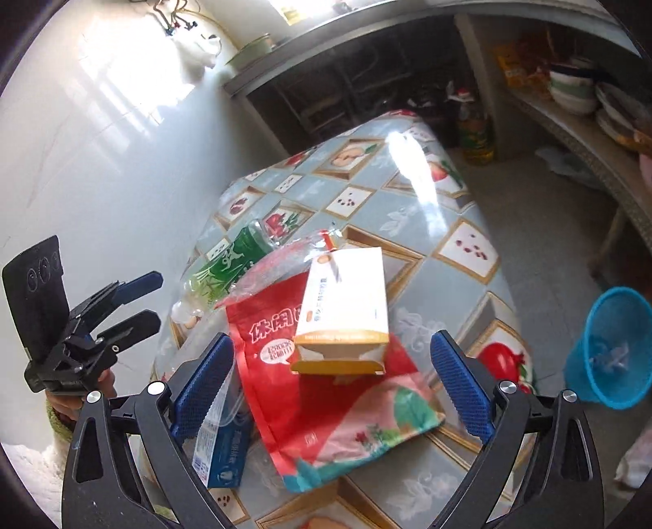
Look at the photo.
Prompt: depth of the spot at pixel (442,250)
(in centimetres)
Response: 24.1

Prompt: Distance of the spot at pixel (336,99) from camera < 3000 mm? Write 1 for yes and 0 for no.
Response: 1

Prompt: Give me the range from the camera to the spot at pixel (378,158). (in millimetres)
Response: 405

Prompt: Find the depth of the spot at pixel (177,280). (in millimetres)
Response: 521

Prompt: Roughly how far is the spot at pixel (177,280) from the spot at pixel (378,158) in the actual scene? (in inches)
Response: 20.4

